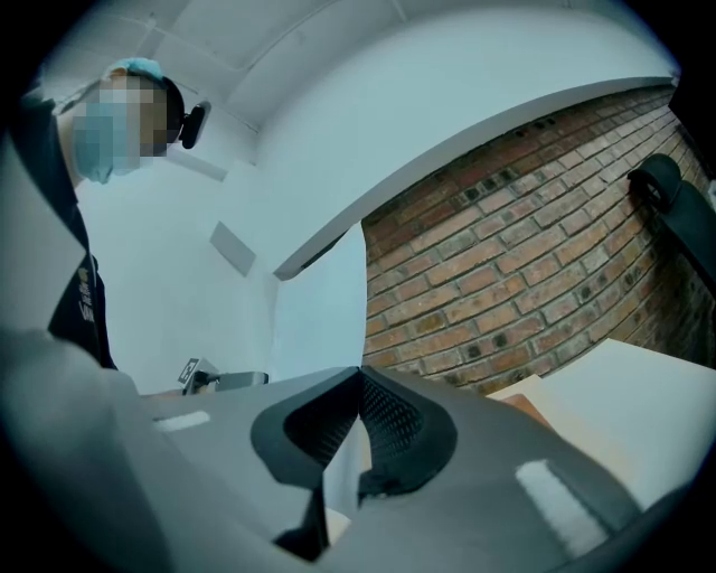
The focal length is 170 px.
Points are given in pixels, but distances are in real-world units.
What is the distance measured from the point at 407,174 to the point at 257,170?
945 millimetres

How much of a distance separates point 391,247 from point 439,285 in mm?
201

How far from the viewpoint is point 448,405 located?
5.8 centimetres

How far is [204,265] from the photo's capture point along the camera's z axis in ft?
1.818

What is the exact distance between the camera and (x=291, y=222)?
1.998ft

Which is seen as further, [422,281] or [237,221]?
[237,221]

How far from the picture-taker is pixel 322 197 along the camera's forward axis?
536mm

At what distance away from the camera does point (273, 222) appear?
2.233 ft

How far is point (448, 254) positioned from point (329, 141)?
63.0 cm

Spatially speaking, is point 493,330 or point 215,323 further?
point 215,323

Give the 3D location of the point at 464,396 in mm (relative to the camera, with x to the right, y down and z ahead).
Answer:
(49, 53, 63)

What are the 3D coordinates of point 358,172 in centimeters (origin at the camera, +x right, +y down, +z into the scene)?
(-0.7, -34.2, 46.9)

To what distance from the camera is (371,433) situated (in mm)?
84

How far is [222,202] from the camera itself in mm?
669

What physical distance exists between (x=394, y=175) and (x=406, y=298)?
0.364 metres

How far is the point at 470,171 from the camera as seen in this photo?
0.433 meters

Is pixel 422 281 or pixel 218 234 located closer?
pixel 422 281

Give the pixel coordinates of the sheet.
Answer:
(338, 481)
